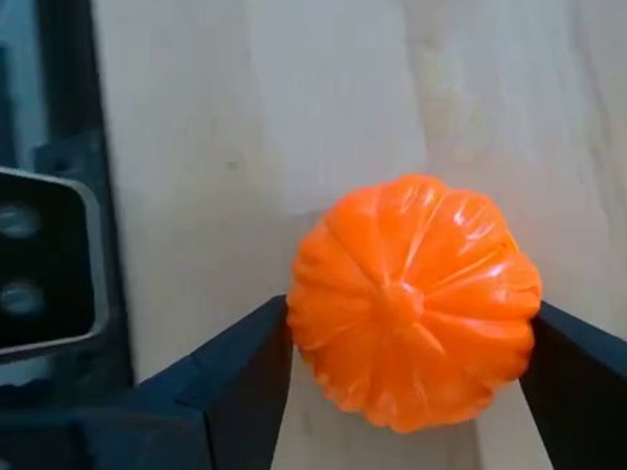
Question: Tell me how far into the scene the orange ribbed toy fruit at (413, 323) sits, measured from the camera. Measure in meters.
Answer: around 0.086 meters

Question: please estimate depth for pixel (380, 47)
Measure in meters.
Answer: around 0.129 meters

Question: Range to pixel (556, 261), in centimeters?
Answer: around 11.0 centimeters

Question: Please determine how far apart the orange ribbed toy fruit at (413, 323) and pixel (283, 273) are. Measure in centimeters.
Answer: around 5.4 centimeters

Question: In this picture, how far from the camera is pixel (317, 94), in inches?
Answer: around 5.3 inches

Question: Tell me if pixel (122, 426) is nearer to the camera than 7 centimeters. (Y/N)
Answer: Y

